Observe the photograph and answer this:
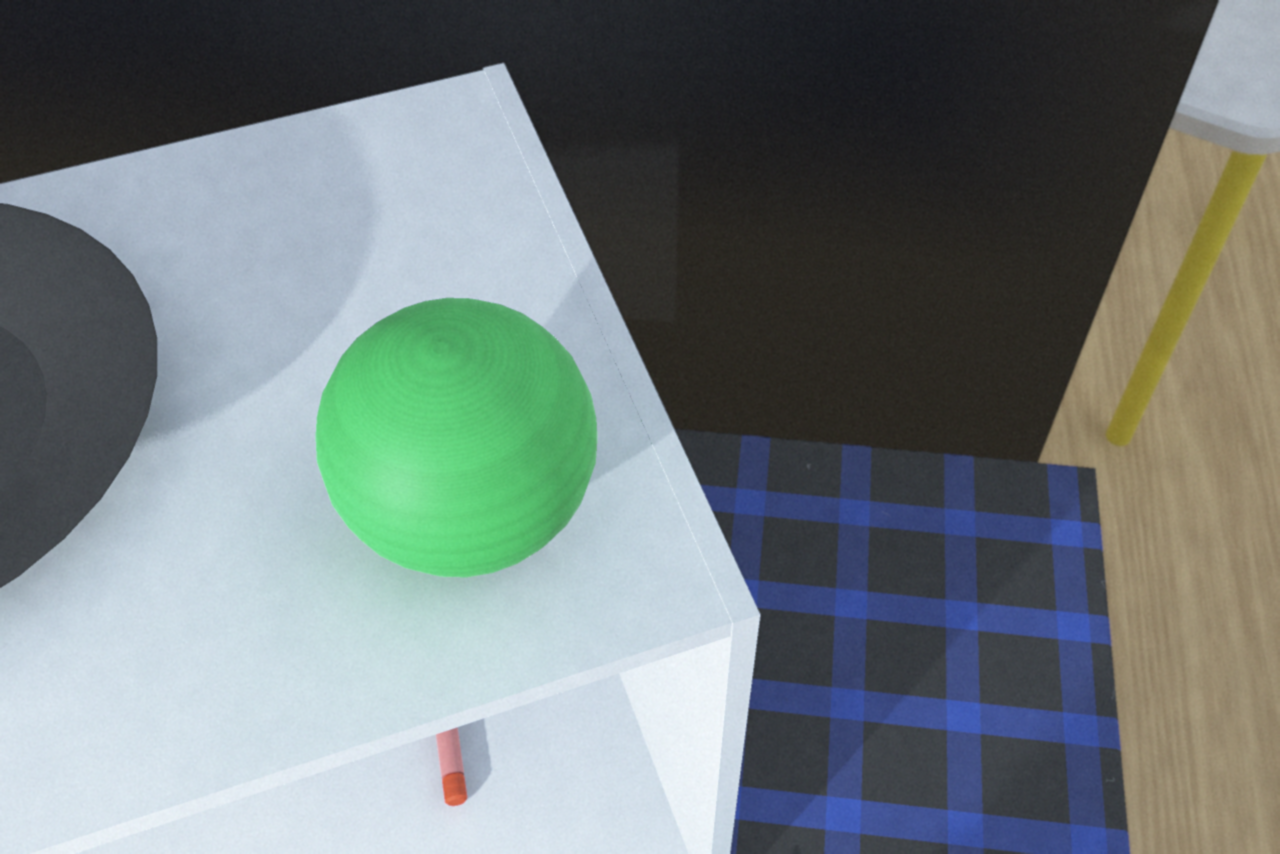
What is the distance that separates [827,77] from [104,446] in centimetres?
36.9

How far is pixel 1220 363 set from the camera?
159.6cm

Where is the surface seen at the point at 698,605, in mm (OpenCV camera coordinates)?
(14, 44, 337)

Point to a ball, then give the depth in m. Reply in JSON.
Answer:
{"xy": [456, 437], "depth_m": 0.294}

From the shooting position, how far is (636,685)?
525 mm

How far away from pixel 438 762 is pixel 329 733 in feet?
0.759

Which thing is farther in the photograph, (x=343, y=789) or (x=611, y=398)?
(x=343, y=789)

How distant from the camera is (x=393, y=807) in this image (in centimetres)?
53.0

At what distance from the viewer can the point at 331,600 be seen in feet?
1.113

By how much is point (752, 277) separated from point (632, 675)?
0.259 m

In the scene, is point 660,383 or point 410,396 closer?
point 410,396

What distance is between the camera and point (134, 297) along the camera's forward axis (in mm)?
378

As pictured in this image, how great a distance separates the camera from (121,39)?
2.077 ft

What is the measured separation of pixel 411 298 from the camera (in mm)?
398

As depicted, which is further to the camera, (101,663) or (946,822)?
(946,822)

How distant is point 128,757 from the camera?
12.41 inches

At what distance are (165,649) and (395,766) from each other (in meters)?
0.224

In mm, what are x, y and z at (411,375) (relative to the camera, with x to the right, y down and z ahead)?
(-50, -11, 297)
